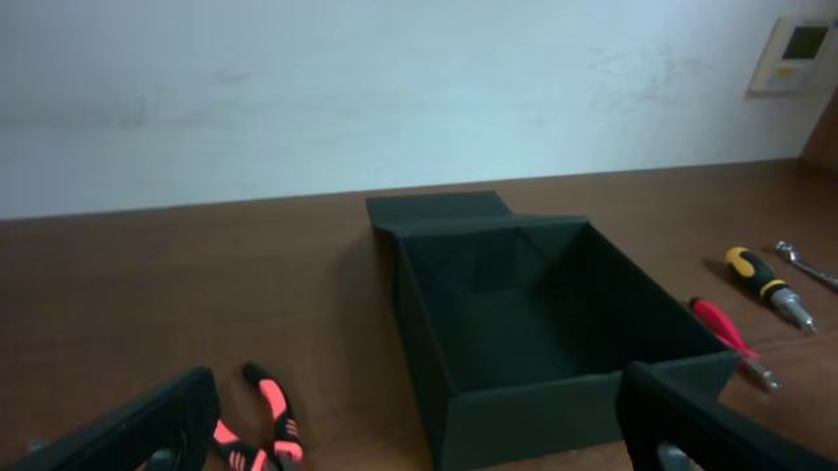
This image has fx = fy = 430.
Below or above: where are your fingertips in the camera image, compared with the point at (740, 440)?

In the camera image, the fingertips are above the point at (740, 440).

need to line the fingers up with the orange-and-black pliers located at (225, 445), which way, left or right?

That's left.

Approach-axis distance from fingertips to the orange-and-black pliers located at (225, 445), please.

114 millimeters along the approach axis.

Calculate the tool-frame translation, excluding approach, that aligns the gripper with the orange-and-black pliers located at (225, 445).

Go 125 millimeters to the left and 169 millimeters down.

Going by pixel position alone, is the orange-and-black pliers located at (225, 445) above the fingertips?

No.

